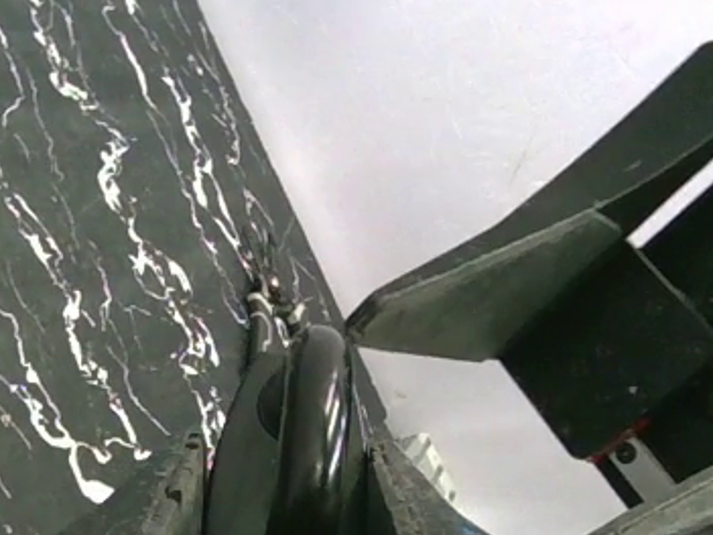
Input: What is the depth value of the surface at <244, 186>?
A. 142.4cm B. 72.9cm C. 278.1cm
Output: B
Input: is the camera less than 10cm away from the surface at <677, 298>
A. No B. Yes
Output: A
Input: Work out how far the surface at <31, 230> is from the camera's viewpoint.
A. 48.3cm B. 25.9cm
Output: A
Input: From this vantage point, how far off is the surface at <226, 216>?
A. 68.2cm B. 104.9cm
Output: A
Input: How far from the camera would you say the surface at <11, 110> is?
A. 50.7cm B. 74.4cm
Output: A
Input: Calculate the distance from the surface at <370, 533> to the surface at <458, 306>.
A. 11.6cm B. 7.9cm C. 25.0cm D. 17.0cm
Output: A
